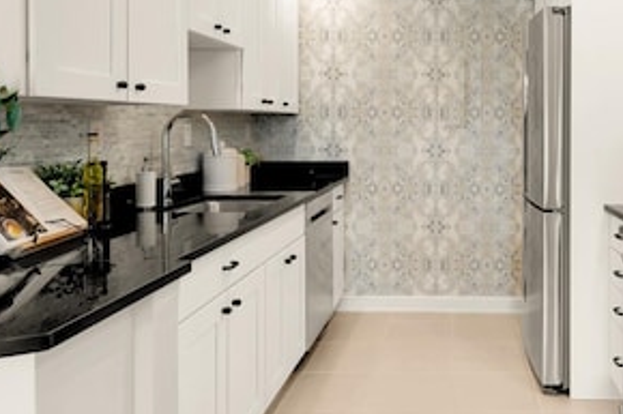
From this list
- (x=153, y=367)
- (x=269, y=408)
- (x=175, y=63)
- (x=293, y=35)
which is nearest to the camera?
(x=153, y=367)

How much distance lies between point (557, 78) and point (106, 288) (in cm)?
220

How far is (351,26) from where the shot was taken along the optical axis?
4.45 m

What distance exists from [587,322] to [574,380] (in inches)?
11.5

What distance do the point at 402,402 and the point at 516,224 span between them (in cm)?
178

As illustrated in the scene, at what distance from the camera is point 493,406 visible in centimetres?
304

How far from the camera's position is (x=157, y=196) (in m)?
3.09

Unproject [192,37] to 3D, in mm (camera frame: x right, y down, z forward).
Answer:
(-535, -807, 3050)

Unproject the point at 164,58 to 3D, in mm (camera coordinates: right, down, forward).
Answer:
(-541, -580, 2529)

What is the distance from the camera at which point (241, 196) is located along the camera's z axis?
3.59 meters

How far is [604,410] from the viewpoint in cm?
289

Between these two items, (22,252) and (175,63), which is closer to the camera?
(22,252)

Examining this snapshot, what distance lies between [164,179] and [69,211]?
2.44 ft

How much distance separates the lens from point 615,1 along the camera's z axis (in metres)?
2.67

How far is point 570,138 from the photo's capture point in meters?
2.84

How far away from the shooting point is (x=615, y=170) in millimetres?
2804

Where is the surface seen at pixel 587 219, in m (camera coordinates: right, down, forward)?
(1.34, 0.07, 2.88)

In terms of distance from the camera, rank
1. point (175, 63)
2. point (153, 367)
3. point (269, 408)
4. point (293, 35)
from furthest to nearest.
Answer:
point (293, 35) → point (269, 408) → point (175, 63) → point (153, 367)

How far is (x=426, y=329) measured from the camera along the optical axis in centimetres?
421

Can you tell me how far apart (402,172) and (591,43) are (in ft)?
6.54

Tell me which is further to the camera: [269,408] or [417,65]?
[417,65]

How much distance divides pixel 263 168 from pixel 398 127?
100cm

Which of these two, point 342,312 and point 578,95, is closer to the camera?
point 578,95
